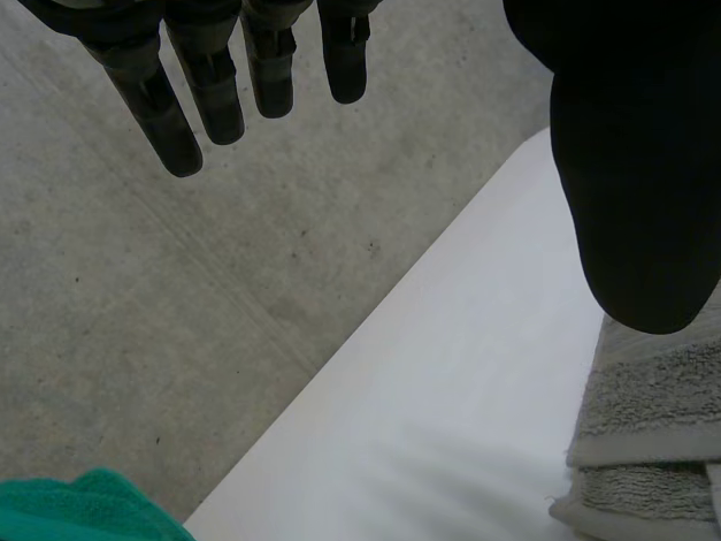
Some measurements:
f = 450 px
the point at column 458, row 237 distance from viewpoint: 729 mm
nearer item, the green cloth at column 71, row 513 vs the point at column 47, row 399: the green cloth at column 71, row 513
the point at column 41, row 358 depth: 538 mm
lens-to-point at column 511, row 216 distance: 629 mm
the point at column 41, row 358 / the green cloth at column 71, row 513 distance: 316 mm
estimated 3D distance, the point at column 350, row 253 to the point at column 47, row 399: 450 mm
the point at column 350, row 253 depth from viewpoint: 736 mm
